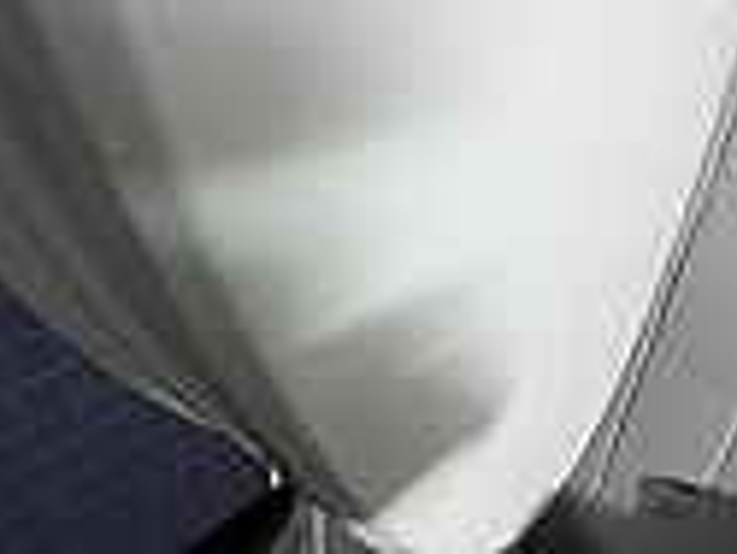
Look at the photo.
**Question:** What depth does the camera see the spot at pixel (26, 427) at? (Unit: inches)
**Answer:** 22.7 inches

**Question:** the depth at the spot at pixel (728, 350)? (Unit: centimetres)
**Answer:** 37.9 centimetres

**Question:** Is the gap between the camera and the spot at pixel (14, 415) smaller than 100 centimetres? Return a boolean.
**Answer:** true

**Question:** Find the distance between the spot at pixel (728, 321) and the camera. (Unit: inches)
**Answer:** 14.7 inches

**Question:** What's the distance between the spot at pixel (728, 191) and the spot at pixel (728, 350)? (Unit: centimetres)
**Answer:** 11.7 centimetres

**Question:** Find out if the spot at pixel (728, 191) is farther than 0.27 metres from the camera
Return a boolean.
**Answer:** true

